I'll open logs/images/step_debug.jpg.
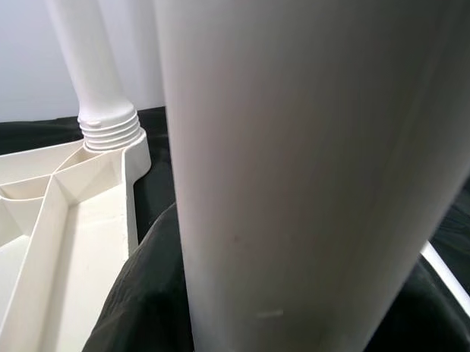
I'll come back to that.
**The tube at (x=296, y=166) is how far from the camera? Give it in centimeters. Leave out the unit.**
4.5

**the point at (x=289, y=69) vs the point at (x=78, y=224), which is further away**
point at (x=78, y=224)

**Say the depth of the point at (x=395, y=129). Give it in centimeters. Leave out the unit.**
4.2

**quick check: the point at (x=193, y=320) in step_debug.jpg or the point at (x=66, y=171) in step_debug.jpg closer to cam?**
point at (x=193, y=320) in step_debug.jpg

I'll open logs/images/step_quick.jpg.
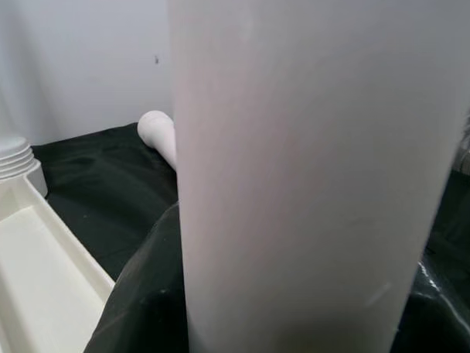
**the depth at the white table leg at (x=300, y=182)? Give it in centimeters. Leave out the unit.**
4.9

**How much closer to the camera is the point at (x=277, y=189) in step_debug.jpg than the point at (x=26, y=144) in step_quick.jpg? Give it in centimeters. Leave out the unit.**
34.8

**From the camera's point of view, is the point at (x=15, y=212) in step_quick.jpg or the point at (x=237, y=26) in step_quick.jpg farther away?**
point at (x=15, y=212) in step_quick.jpg

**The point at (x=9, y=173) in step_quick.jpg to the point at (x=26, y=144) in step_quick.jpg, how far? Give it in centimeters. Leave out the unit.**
4.2

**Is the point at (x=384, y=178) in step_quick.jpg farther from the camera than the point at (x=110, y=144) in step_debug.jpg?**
no

